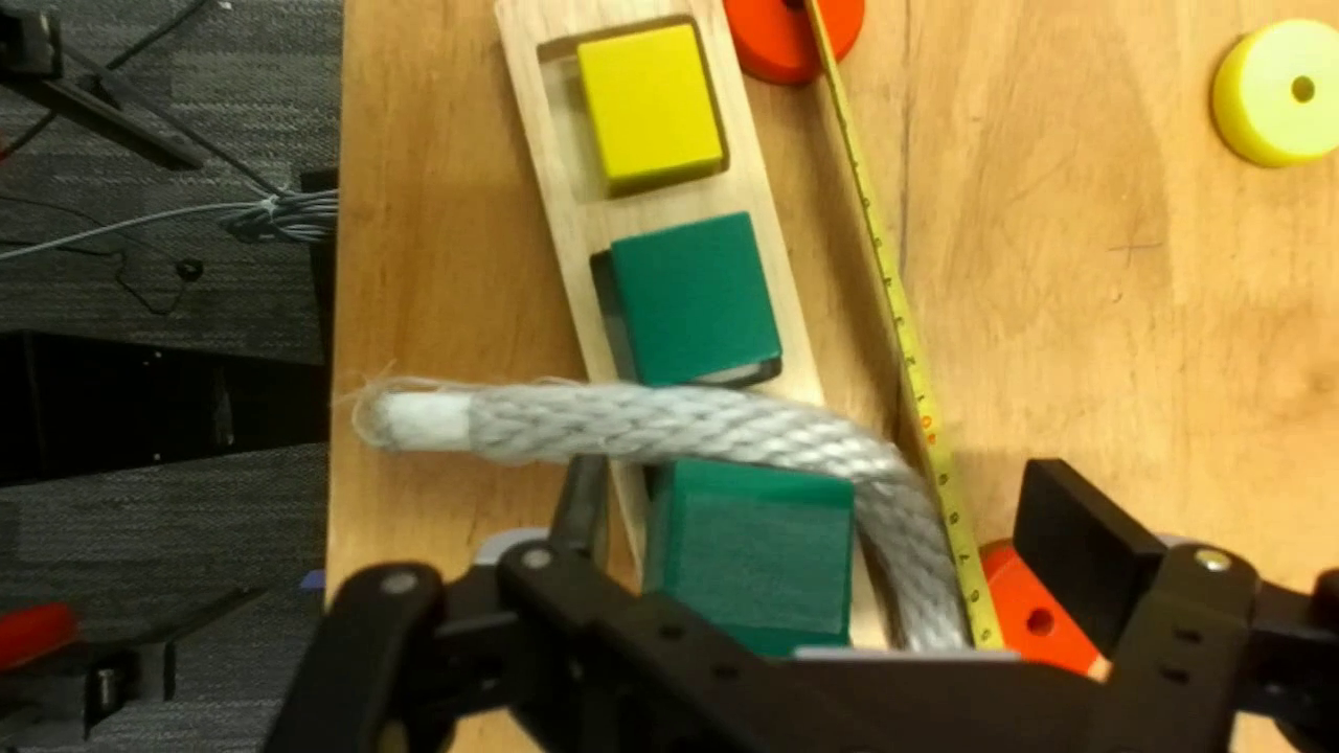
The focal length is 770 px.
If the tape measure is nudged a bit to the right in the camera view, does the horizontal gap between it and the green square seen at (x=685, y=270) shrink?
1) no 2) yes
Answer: 1) no
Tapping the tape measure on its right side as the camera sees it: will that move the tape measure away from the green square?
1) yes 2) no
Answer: 2) no
